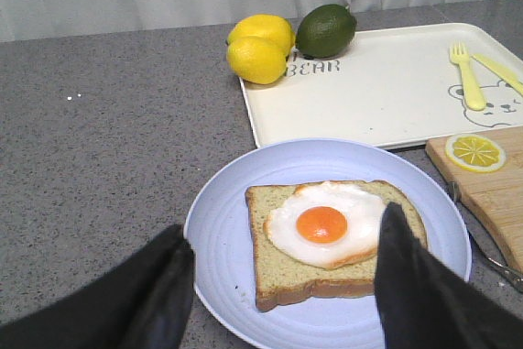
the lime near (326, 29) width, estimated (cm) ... 8.2
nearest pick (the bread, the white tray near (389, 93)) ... bread
